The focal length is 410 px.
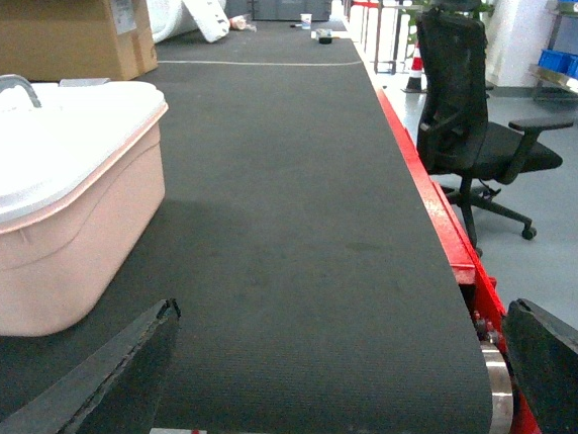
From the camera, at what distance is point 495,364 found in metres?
0.36

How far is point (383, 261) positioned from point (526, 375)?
383 mm

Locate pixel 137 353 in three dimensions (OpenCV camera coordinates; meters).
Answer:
(-0.031, 0.028, 0.084)

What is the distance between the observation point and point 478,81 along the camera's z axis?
1.43 metres

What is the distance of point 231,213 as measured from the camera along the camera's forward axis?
567 millimetres

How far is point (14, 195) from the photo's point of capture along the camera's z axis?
0.28m

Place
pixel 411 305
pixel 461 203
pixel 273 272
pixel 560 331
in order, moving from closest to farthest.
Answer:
pixel 560 331 < pixel 411 305 < pixel 273 272 < pixel 461 203

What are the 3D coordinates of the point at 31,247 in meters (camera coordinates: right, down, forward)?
(-0.193, 0.023, 0.308)

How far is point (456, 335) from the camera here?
374 millimetres

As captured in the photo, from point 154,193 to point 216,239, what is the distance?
0.11 metres

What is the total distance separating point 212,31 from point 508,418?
196.1 centimetres

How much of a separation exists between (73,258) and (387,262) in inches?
12.66

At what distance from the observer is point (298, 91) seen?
114.3cm

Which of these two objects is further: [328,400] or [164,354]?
[328,400]

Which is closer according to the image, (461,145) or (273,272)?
(273,272)

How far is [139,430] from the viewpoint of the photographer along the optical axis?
0.09 m

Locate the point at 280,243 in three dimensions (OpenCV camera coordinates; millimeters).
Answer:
(-10, 33, 503)

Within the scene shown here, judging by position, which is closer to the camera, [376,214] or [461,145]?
[376,214]

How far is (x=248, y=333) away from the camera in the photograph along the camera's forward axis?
15.01 inches

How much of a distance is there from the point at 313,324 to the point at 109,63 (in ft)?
3.67

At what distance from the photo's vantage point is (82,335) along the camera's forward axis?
38.1 centimetres

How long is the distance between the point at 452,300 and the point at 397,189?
254mm

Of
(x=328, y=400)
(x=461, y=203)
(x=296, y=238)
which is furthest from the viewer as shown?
(x=461, y=203)
